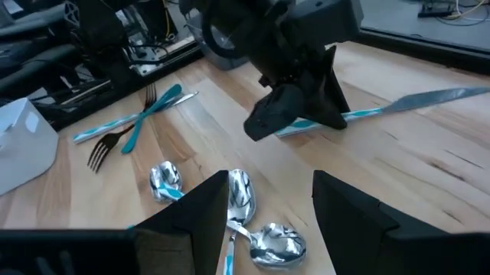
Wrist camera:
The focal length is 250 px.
Which way, right or left, should a helper shove the teal handle @ x=174, y=91, as seen by the camera, so the gap between it and the gripper shrinks?
A: right
B: left
A
If two balls were rolled at equal speed straight from the camera, one to the striped handle @ x=230, y=250 and one to the teal handle @ x=174, y=91, which object would be hit later, the teal handle @ x=174, y=91 or the striped handle @ x=230, y=250?
A: the striped handle
B: the teal handle
B
If the striped handle @ x=230, y=250 and the teal handle @ x=174, y=91 swapped places, would the striped handle @ x=230, y=250 end up farther from the camera than it is now?
A: no
B: yes
B
